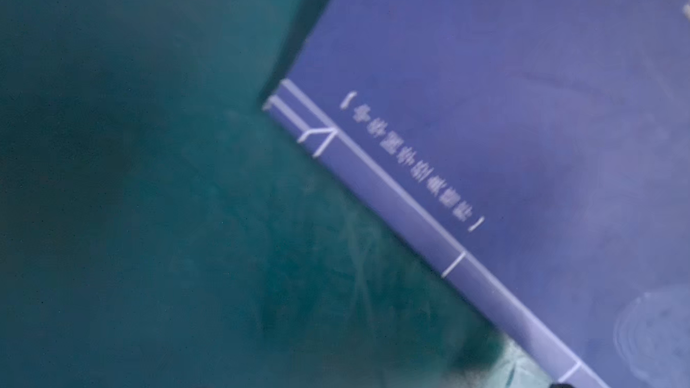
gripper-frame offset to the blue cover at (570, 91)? right: 0.048 m / up: 0.066 m / forward: 0.027 m
